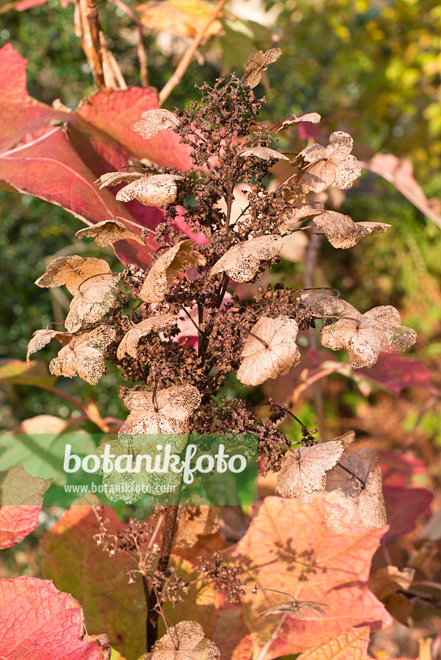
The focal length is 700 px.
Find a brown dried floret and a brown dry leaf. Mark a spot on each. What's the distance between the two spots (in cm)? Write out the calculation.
Brown dried floret: at (73, 272), depth ≈ 28.5 cm
Brown dry leaf: at (355, 494), depth ≈ 27.9 cm
Offset across the image ≈ 14.4 cm
Depth offset = 28.5 - 27.9 = 0.6 cm
Straight-line distance = sqrt(offset across the image^2 + depth offset^2) = sqrt(14.4^2 + 0.6^2) = 14.4 cm
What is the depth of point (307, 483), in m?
0.249
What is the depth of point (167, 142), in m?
0.371
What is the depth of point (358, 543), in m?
0.349
